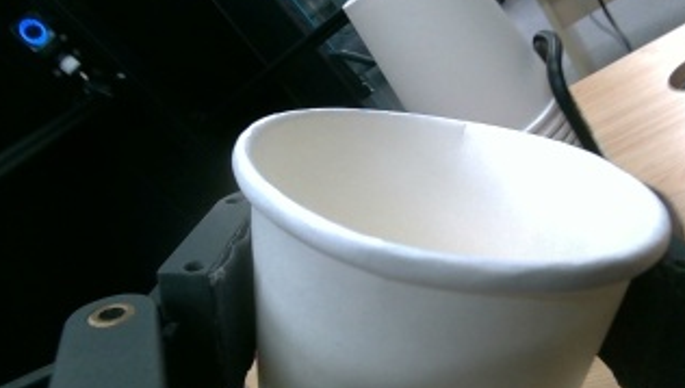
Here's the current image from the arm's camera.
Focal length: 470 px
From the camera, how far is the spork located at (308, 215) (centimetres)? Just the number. not in frame
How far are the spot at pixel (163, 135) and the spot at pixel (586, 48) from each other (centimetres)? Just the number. 135.2
